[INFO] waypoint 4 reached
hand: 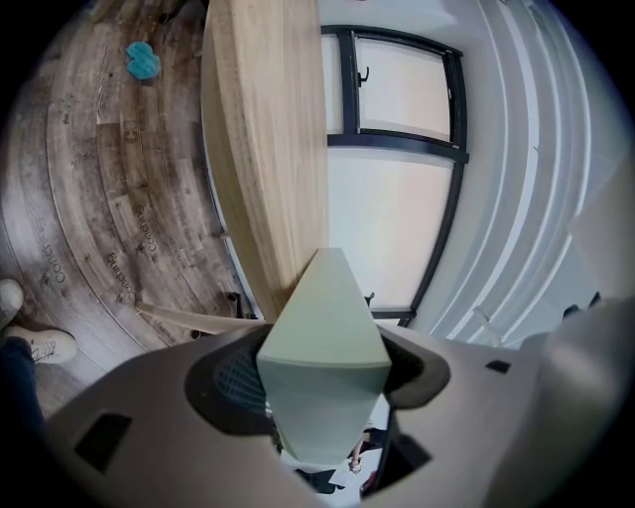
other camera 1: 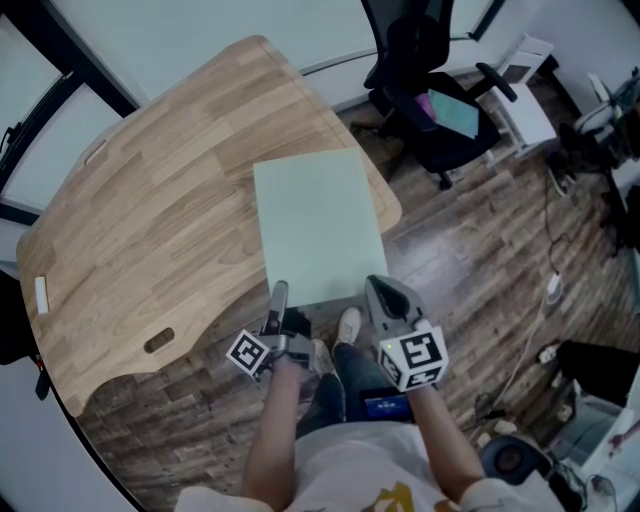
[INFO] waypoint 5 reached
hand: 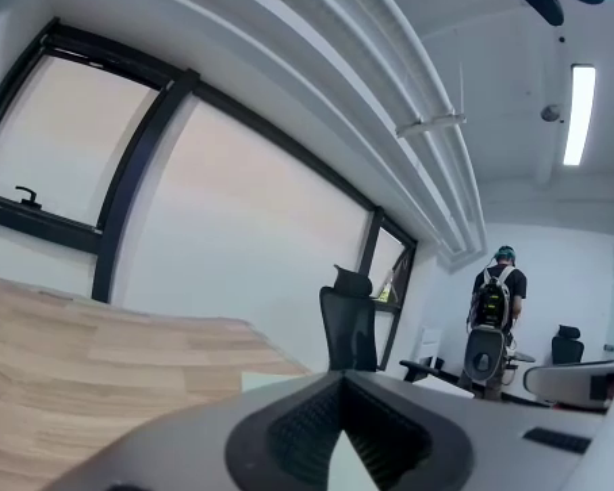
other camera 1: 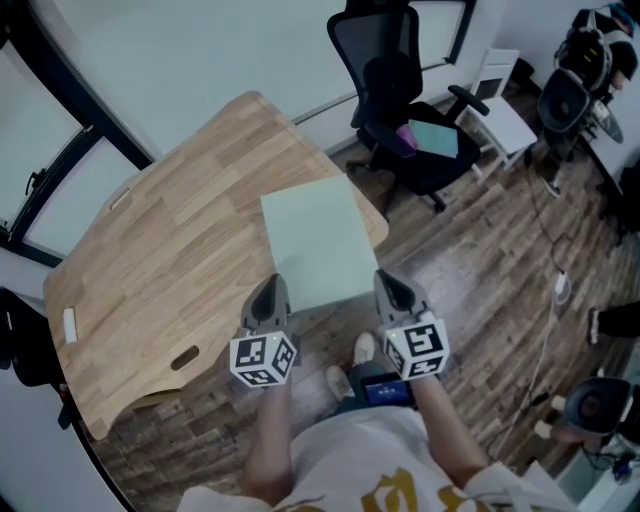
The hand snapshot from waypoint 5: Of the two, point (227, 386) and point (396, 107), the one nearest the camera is point (227, 386).
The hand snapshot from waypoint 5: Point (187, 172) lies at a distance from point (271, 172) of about 0.45 m.
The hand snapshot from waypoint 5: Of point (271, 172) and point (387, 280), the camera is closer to point (271, 172).
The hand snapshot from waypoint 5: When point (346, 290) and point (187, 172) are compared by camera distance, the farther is point (346, 290).
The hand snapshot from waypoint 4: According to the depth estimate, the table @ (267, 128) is 0.07 m from the camera.
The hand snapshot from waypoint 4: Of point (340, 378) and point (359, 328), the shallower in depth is point (340, 378).
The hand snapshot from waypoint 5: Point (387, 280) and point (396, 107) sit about 1.64 m from each other.
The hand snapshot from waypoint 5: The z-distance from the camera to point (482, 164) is 2.24 m.
